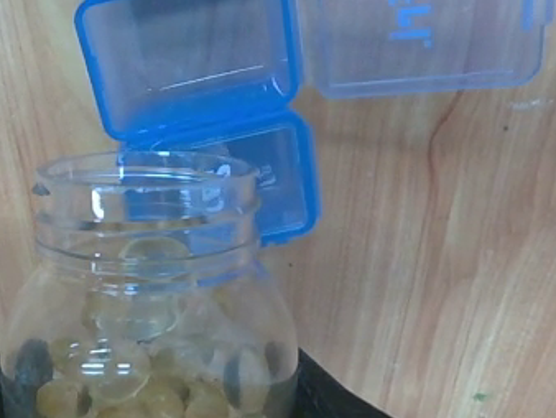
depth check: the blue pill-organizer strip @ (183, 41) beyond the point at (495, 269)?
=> No
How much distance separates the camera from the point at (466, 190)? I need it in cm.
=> I'd estimate 17.0 centimeters.
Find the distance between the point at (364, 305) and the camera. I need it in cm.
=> It's 17.9 centimeters away.
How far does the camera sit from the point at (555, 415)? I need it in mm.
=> Depth: 213 millimeters.
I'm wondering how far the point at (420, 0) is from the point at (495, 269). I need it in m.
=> It's about 0.076 meters.
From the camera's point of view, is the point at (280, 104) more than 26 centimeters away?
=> No
